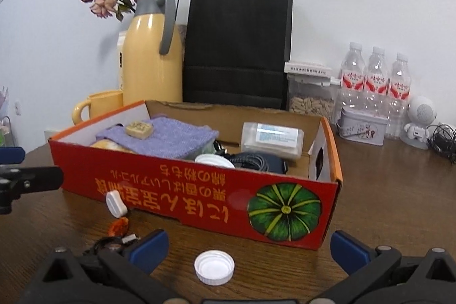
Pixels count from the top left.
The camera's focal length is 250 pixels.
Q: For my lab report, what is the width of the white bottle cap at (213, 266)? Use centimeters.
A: around 3.0 centimeters
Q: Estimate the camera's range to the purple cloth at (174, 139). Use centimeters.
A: around 29.0 centimeters
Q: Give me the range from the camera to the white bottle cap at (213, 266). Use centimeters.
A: around 18.0 centimeters
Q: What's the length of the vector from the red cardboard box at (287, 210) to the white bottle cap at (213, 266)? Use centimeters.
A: around 7.3 centimeters
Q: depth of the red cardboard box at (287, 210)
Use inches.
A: around 7.7 inches
